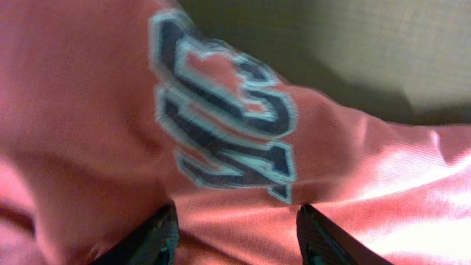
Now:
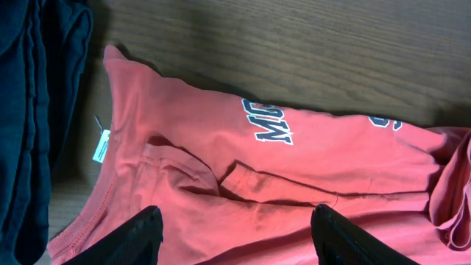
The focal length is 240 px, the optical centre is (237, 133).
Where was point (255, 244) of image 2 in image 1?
out of view
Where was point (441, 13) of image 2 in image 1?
out of view
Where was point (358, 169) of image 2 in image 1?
out of view
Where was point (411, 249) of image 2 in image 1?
out of view
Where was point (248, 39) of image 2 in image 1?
out of view
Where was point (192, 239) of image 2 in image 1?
out of view
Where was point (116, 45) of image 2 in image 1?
out of view
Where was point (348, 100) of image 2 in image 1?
out of view
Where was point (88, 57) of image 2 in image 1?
out of view
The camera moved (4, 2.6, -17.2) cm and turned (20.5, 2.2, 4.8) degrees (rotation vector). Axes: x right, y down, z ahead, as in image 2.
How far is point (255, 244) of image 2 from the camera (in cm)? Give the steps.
Same point in image 1: out of view, so can't triangulate
Depth by eye: about 25.2 cm
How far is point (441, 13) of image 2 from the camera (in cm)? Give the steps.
Same point in image 1: out of view, so can't triangulate
Depth by eye: about 35.6 cm
